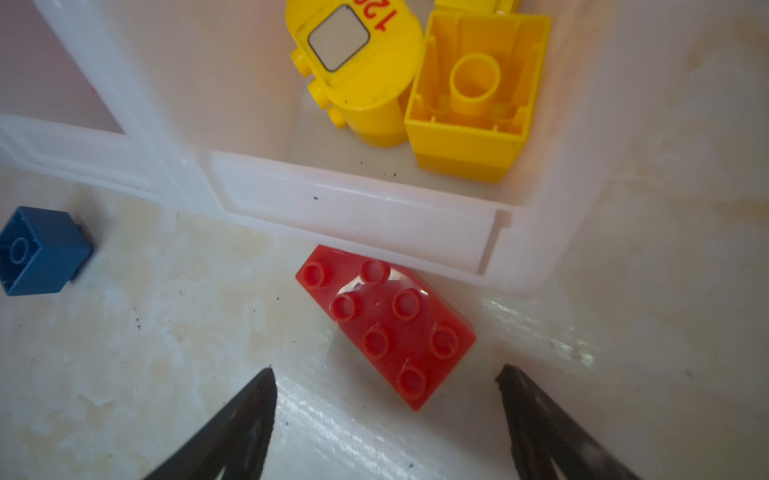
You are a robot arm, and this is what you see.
[INFO] the oblong brick ahead of fingertips along the approach axis: 0.8 cm
[INFO] the oblong brick in-plane TCP correction: Left: 0.1 cm and up: 1.9 cm
